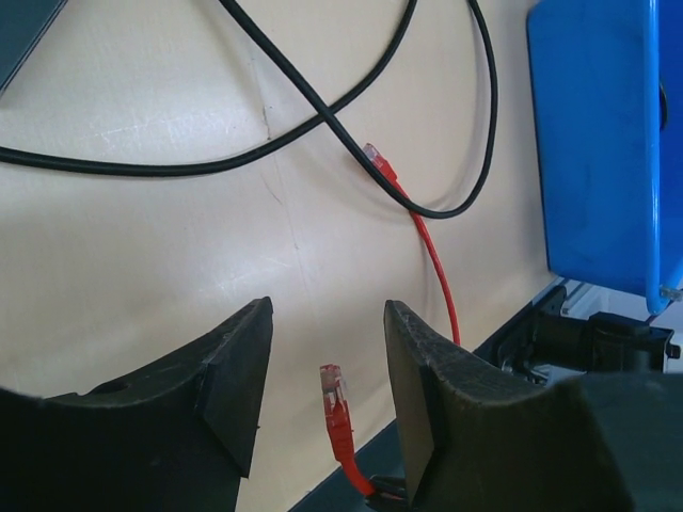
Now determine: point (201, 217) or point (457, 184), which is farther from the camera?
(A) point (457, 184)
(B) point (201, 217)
A
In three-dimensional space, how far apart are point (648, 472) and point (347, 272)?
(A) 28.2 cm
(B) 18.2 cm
A
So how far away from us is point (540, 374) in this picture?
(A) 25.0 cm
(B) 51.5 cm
B
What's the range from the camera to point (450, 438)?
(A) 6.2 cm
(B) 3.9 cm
A
